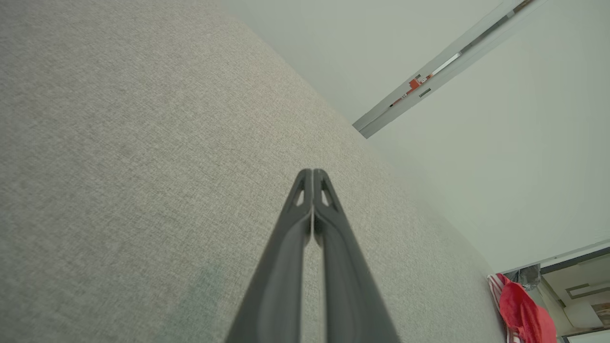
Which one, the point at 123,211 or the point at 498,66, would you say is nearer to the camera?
the point at 123,211

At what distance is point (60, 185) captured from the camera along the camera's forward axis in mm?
120

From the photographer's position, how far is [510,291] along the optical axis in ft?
1.41

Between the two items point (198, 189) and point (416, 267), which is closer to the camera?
point (198, 189)

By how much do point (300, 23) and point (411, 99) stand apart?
0.39 metres

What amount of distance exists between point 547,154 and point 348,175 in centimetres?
81.0

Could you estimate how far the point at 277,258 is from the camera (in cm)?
6.1

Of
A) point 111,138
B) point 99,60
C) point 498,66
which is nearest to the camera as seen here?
point 111,138

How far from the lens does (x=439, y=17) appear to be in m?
0.56

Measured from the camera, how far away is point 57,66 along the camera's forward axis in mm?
148

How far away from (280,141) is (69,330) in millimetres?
206

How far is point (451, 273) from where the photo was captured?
1.201 feet

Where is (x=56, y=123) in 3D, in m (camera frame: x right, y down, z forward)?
(-0.152, -0.024, 0.132)

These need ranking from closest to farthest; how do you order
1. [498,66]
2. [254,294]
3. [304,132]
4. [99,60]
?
[254,294]
[99,60]
[304,132]
[498,66]

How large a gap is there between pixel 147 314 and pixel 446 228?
0.54m

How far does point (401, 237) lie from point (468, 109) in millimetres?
564

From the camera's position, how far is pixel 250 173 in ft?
0.67

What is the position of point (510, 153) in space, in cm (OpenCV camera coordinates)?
(65.8, -2.8, 72.3)

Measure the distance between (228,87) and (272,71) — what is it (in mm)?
114

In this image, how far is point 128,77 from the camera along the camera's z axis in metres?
0.18

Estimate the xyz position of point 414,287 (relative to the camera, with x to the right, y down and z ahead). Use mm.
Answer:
(133, 153, 277)

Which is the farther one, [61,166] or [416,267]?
[416,267]

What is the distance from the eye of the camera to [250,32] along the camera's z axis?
0.38 m
